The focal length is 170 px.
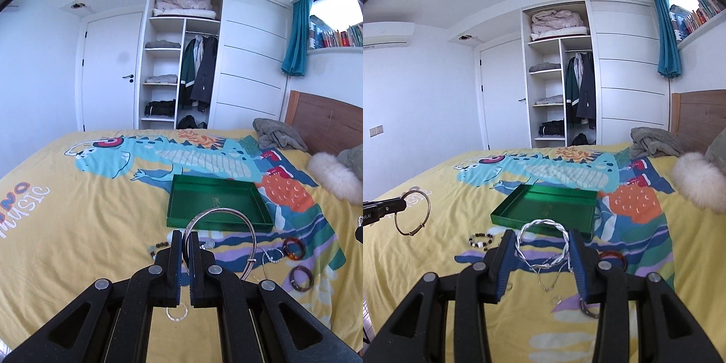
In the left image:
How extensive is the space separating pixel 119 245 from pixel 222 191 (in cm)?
39.2

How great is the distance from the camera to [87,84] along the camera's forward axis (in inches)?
74.34

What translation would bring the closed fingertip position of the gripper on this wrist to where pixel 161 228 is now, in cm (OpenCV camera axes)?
(-5.3, 8.1, 30.0)

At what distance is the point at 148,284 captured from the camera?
2.40 inches

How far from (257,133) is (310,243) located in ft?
3.082

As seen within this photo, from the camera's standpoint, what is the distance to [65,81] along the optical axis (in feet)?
5.315

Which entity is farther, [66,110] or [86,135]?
[66,110]

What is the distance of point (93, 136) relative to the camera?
3.523ft

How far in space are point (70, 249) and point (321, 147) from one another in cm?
136.5

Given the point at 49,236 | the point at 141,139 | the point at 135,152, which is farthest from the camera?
the point at 141,139

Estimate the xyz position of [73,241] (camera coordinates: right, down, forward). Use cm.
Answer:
(-27.4, 14.7, 35.4)

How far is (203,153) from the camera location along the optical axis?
864 millimetres

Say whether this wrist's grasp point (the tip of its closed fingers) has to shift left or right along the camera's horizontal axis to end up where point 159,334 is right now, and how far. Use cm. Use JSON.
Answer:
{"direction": "left", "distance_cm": 4.3}

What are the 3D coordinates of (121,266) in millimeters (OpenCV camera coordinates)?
(-132, 184, 327)

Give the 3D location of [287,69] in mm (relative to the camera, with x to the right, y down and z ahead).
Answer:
(913, -1001, 1050)

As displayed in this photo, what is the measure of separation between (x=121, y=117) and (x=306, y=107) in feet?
7.058

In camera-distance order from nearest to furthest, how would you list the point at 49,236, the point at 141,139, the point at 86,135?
the point at 49,236, the point at 141,139, the point at 86,135

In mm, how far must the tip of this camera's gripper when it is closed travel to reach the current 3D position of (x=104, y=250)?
313

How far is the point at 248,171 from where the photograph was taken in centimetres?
73.5

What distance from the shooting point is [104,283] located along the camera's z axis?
0.058m

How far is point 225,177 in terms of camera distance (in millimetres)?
667

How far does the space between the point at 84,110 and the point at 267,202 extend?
8.453 ft

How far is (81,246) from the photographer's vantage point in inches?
13.65

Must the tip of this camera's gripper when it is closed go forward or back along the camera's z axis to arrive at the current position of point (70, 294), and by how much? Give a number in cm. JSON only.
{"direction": "forward", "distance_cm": 10.8}

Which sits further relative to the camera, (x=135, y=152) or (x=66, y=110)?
(x=66, y=110)

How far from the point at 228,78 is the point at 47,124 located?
81.98 inches

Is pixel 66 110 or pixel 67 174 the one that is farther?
pixel 66 110
